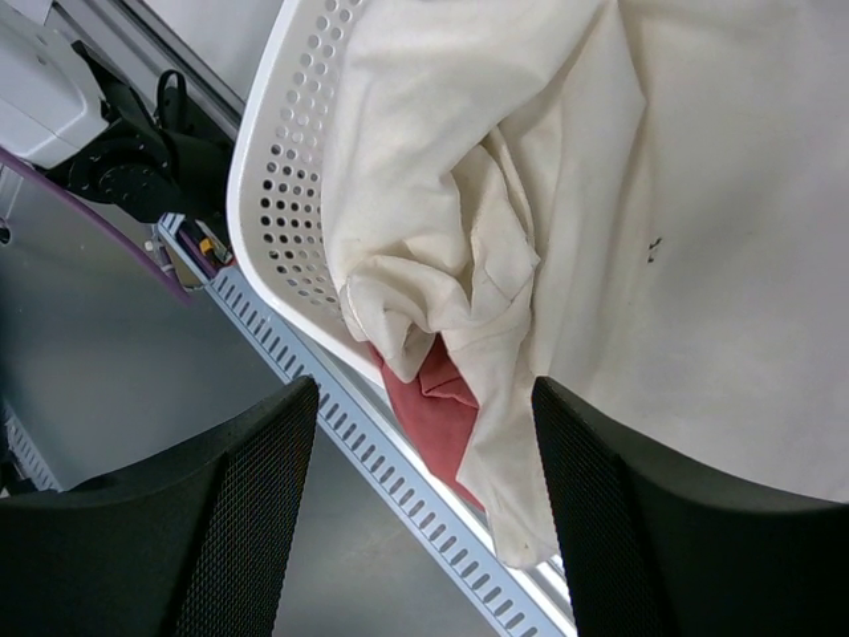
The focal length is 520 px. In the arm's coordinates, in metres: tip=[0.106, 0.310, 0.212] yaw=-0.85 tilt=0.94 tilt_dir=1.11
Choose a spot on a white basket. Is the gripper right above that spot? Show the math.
White basket: pixel (285, 173)
Going straight down, the gripper lands at: (504, 356)
Error right in the image ≈ -0.181 m
Error up in the image ≈ 0.109 m
Image right, in the arm's axes = (cos(yaw), sin(yaw)) = (cos(-0.85), sin(-0.85)) = (0.660, -0.751)
Image up, in the arm's axes = (-sin(yaw), cos(yaw)) = (0.751, 0.660)
Move = error right × image right + error up × image up = -0.181 × (0.660, -0.751) + 0.109 × (0.751, 0.660) = (-0.038, 0.208) m
Target = tip + move = (0.106, 0.310) + (-0.038, 0.208) = (0.068, 0.518) m
Distance to move = √((-0.038)² + 0.208²) = 0.211 m
Lined up (within 0.02 m)? 0.211 ≥ 0.02, so no
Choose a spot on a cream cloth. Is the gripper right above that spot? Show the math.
Cream cloth: pixel (662, 199)
Going straight down, the gripper lands at: (504, 356)
Error right in the image ≈ 0.059 m
Error up in the image ≈ 0.056 m
Image right, in the arm's axes = (cos(yaw), sin(yaw)) = (cos(-0.85), sin(-0.85)) = (0.660, -0.751)
Image up, in the arm's axes = (-sin(yaw), cos(yaw)) = (0.751, 0.660)
Move = error right × image right + error up × image up = 0.059 × (0.660, -0.751) + 0.056 × (0.751, 0.660) = (0.081, -0.007) m
Target = tip + move = (0.106, 0.310) + (0.081, -0.007) = (0.187, 0.303) m
Distance to move = √(0.081² + (-0.007)²) = 0.081 m
Lined up (within 0.02 m)? 0.081 ≥ 0.02, so no
